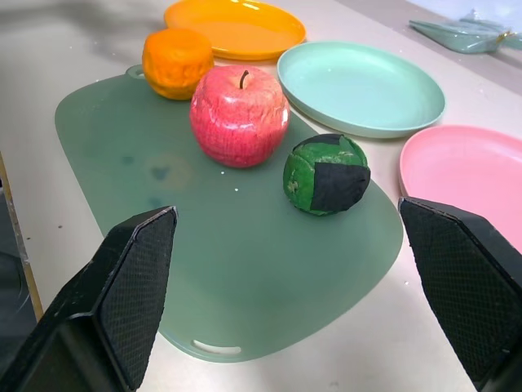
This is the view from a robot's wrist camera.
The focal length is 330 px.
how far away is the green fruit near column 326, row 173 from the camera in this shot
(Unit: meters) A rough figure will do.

Looks like 0.21 m.

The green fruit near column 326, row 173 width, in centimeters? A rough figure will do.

Approximately 6 cm.

